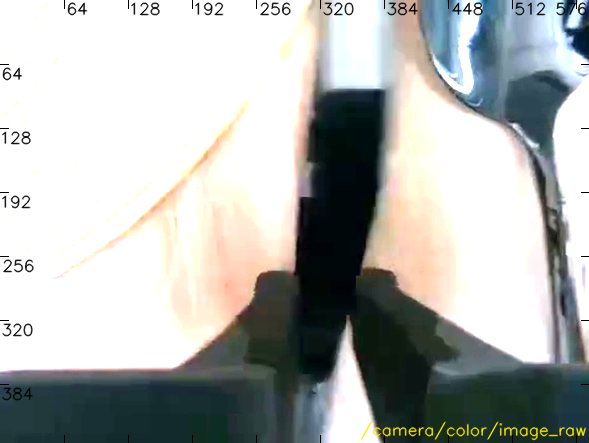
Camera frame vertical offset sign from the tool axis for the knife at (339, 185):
up
